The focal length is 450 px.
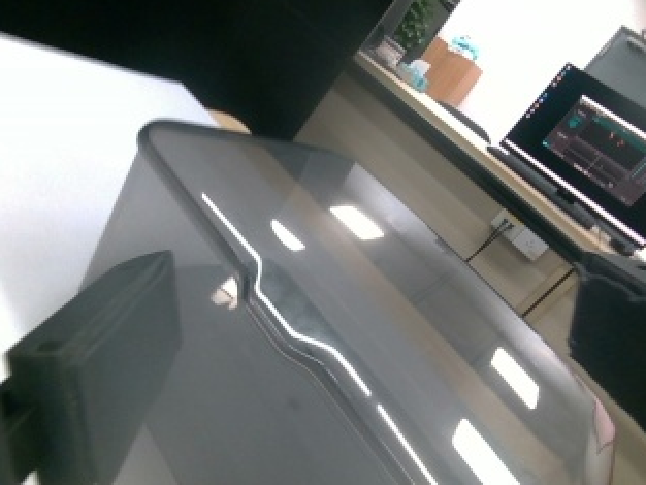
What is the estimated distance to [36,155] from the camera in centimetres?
30.0

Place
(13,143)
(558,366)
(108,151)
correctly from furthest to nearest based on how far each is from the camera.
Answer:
1. (108,151)
2. (13,143)
3. (558,366)

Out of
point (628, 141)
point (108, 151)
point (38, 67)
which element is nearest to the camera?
point (108, 151)

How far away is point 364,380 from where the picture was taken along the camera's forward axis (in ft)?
0.457

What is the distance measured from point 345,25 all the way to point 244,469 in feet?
4.157

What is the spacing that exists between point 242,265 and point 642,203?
1.674 meters

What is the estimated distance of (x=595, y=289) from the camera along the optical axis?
81mm

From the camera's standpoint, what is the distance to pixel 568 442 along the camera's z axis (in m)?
0.180

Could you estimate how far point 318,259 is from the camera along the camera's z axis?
18.5cm

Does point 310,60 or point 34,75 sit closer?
point 34,75

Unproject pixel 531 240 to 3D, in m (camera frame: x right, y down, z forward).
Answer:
(0.615, -0.006, 1.304)

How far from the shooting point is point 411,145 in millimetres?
1497

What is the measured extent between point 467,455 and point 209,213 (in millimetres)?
121

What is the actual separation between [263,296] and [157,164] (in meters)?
0.076

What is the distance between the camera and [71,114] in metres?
0.361

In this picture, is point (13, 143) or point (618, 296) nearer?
point (618, 296)

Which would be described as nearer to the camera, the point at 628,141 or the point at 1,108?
the point at 1,108

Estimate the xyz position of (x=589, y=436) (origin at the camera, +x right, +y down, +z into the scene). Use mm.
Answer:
(118, 86, 195)

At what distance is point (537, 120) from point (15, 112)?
1667mm

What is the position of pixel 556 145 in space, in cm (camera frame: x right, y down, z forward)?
(83.7, -34.8, 158.0)

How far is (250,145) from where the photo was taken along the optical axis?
0.784ft

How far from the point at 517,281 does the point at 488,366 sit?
127.6 centimetres

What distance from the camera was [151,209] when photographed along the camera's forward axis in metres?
0.190
